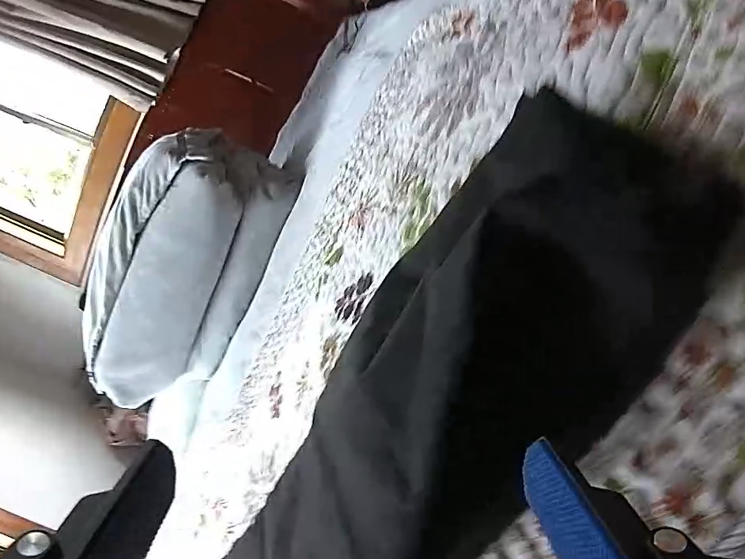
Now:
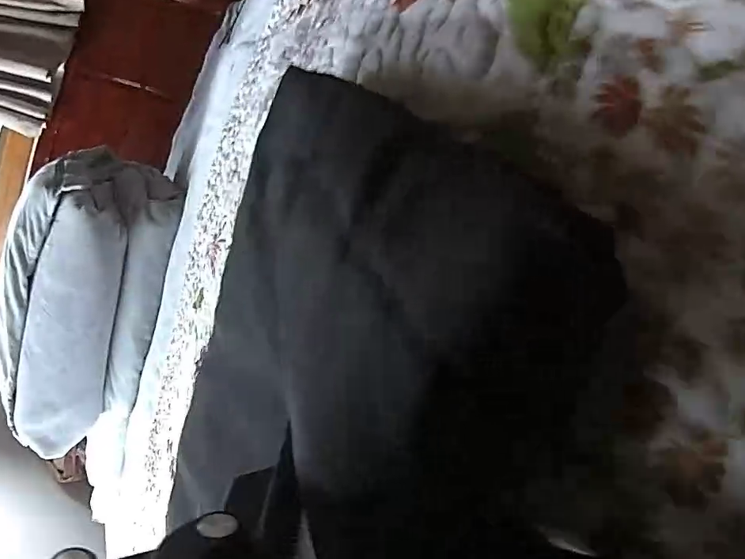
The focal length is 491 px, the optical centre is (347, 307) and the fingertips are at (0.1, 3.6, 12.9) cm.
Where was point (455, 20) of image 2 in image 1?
[609, 64]
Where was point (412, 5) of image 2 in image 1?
[578, 49]
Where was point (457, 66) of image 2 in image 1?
[607, 87]
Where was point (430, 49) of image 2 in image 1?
[592, 79]
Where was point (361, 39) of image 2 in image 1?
[537, 66]
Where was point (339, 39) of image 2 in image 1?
[516, 62]
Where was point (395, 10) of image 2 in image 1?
[564, 50]
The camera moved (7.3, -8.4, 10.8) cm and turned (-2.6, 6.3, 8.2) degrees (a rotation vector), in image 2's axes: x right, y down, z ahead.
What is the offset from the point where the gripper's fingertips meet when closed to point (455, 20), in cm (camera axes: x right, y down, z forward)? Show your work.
Match in image 1: (609, 64)
Lens distortion: too large to triangulate
Depth by eye ≈ 14.1 cm
Right of the camera ≈ 3.6 cm
Down from the camera ≈ -9.6 cm
From the fingertips = (right, down, depth) − fingertips = (3.6, -9.6, 14.1) − (0.1, 3.6, 12.9) = (3.5, -13.2, 1.2) cm
Is that point where the fingertips would close? no
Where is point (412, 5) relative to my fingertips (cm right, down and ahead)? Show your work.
Match in image 1: (578, 49)
Lens distortion: too large to triangulate
Depth by eye ≈ 17.3 cm
Right of the camera ≈ 2.7 cm
Down from the camera ≈ -12.5 cm
From the fingertips = (right, down, depth) − fingertips = (2.7, -12.5, 17.3) − (0.1, 3.6, 12.9) = (2.6, -16.1, 4.4) cm
Is that point where the fingertips would close? no
